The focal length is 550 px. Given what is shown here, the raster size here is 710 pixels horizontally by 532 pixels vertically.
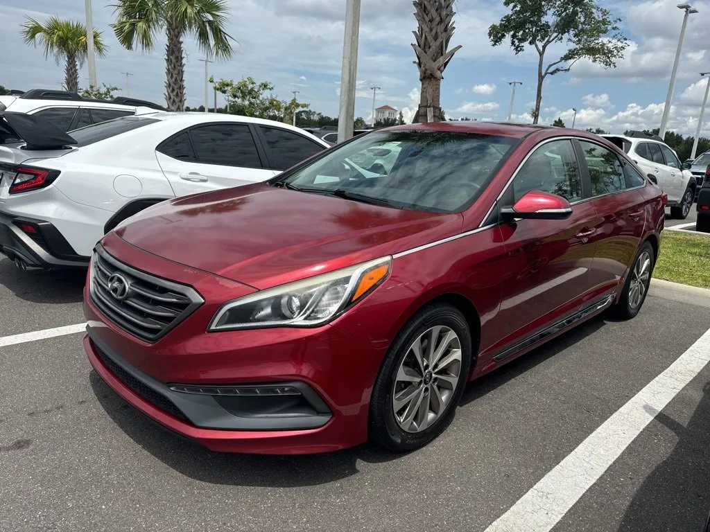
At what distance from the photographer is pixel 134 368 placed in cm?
239

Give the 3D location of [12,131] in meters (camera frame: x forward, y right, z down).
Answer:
(4.51, -2.79, -1.10)

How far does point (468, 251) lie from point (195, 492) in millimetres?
1665

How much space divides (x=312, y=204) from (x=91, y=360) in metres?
1.41

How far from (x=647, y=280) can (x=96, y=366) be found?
464cm

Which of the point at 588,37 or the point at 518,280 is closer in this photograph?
the point at 518,280

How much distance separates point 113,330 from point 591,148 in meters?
3.57

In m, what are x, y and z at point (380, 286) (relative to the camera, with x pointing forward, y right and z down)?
(2.36, 0.11, 0.09)

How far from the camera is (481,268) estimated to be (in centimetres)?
283

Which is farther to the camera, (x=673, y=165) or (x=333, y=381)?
(x=673, y=165)

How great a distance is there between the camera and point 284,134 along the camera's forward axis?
5883 millimetres

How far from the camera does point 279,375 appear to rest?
7.14 feet

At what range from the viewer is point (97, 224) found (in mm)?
4406

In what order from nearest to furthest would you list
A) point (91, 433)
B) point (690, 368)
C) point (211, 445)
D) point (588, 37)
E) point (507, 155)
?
point (211, 445), point (91, 433), point (507, 155), point (690, 368), point (588, 37)

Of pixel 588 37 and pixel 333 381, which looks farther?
pixel 588 37

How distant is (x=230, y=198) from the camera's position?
11.2 ft

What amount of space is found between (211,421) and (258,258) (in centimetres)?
69

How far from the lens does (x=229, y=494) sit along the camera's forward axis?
234 centimetres

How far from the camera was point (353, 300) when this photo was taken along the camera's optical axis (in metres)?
2.28

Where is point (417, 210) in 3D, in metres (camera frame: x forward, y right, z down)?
(2.98, 0.33, -0.30)

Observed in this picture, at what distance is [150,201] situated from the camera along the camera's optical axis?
4.71 metres

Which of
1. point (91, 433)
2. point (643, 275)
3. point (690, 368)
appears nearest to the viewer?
point (91, 433)

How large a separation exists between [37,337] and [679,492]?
3.93m
